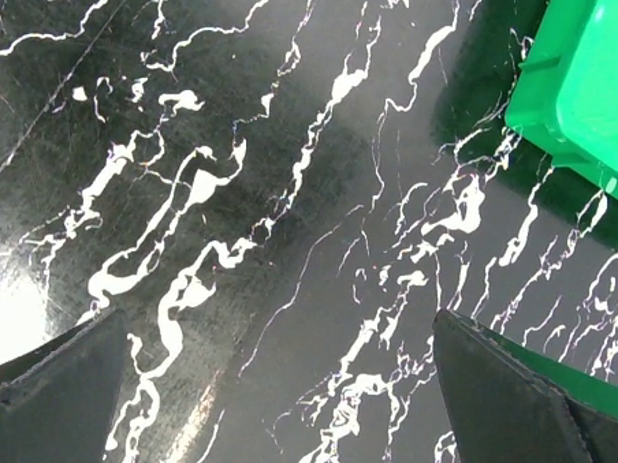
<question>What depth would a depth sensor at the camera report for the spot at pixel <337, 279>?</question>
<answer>approximately 34.6cm</answer>
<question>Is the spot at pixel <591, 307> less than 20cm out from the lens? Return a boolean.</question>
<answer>false</answer>
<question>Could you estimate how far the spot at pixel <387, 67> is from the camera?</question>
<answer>approximately 34.7cm</answer>
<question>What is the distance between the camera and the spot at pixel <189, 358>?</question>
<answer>approximately 31.1cm</answer>
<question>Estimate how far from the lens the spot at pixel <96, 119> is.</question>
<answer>approximately 27.9cm</answer>
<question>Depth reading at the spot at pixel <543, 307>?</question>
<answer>approximately 42.3cm</answer>
